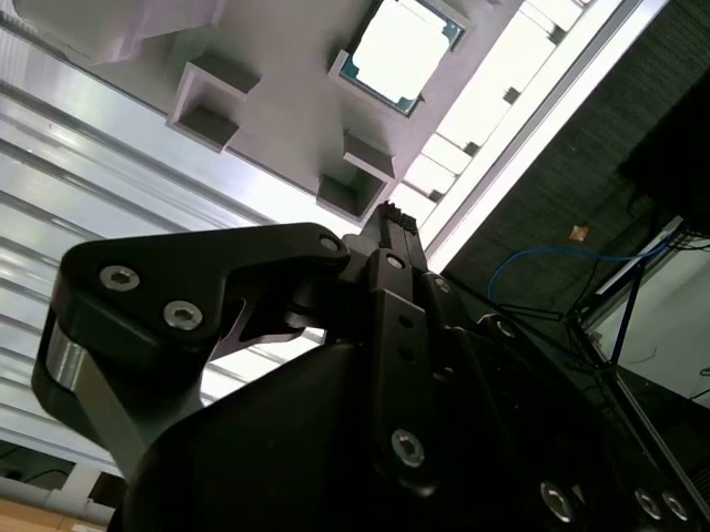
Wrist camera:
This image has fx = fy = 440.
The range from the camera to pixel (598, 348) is 122.0 centimetres.
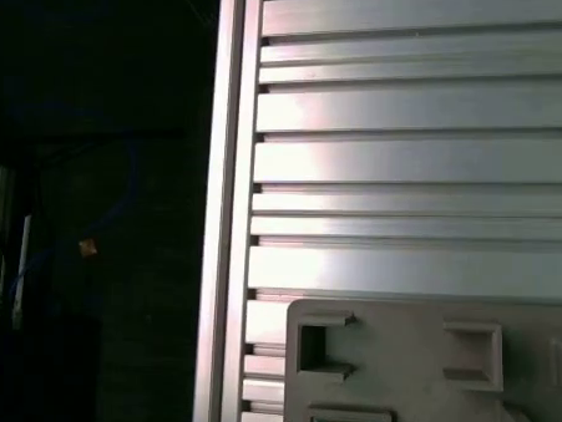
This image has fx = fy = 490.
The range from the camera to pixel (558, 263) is 32.1 centimetres.
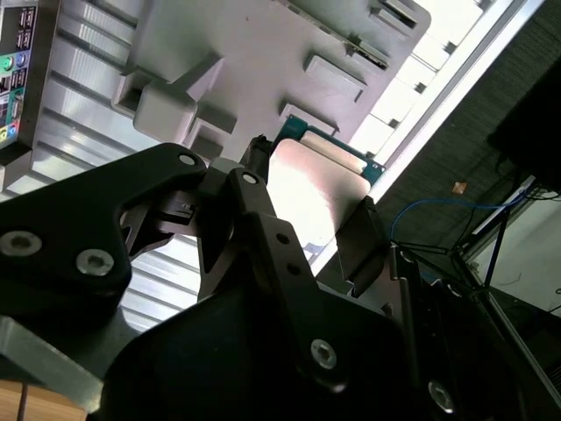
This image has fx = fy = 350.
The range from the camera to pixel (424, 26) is 28.7 centimetres.
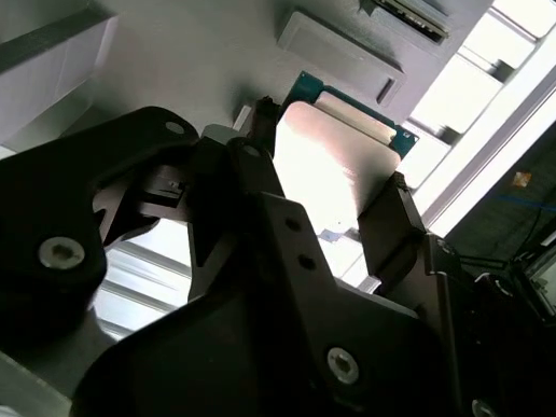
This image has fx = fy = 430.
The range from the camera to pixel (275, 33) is 18.7 centimetres.
